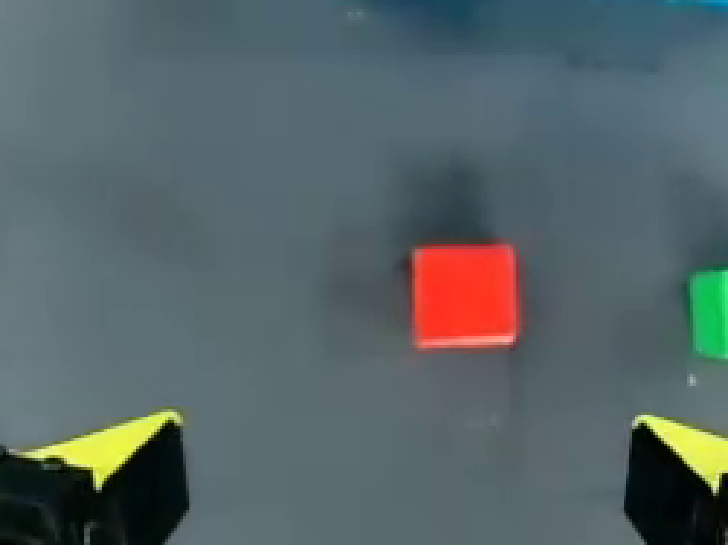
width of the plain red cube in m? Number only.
0.032
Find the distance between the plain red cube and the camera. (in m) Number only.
0.181
